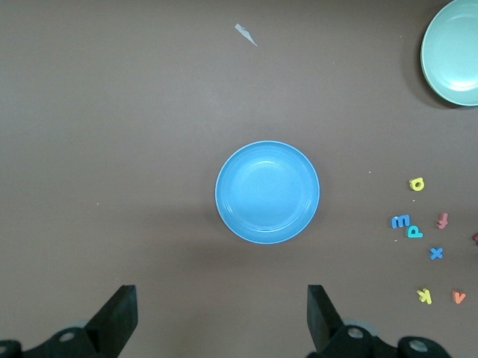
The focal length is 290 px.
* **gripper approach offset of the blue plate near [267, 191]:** 40.1 cm
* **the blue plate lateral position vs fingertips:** 5.9 cm to the right
